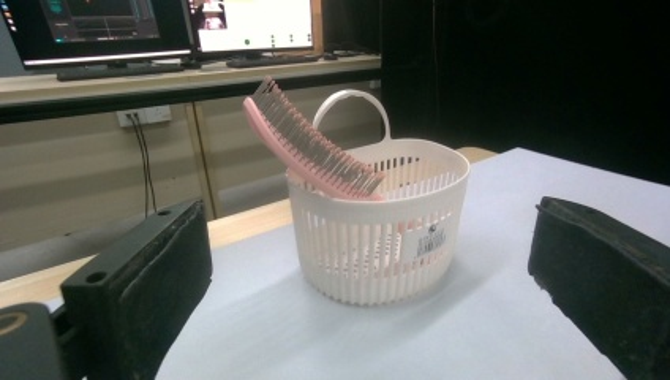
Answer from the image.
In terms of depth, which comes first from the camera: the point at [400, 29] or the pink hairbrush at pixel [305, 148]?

the pink hairbrush at pixel [305, 148]

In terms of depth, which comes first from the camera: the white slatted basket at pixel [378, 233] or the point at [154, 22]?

the white slatted basket at pixel [378, 233]

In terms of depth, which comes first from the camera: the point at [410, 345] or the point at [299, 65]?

the point at [410, 345]

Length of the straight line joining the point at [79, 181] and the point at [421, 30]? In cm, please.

139 centimeters

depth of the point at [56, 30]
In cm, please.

131 centimeters

